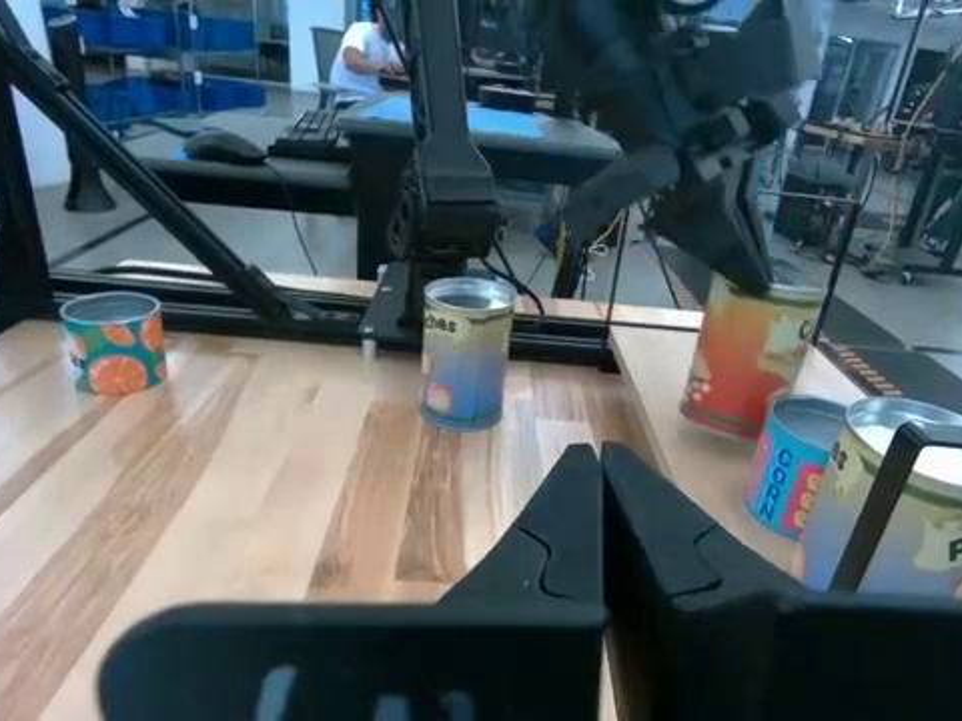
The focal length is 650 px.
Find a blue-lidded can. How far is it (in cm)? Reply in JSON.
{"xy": [804, 419], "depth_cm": 35.5}
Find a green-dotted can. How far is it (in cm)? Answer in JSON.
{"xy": [109, 319], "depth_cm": 50.0}
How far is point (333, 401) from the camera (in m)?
0.52
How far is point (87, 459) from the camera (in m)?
0.42
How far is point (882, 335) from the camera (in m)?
2.99
